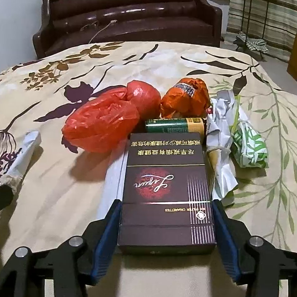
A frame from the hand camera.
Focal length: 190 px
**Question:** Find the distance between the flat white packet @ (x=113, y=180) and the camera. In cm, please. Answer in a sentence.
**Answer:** Its depth is about 14.3 cm.

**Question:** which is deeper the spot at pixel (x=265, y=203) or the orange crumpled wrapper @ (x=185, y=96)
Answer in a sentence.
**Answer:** The orange crumpled wrapper @ (x=185, y=96) is farther.

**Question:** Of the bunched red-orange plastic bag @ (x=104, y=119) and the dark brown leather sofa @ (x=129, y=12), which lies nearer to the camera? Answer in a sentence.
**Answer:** The bunched red-orange plastic bag is nearer.

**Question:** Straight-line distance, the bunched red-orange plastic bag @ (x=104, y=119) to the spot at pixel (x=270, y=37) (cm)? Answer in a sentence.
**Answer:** I get 242.9 cm.

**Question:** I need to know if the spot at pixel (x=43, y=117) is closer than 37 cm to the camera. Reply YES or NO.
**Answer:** YES

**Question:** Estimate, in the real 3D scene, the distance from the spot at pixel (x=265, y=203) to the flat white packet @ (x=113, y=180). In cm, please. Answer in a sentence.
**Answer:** It's about 11.8 cm.

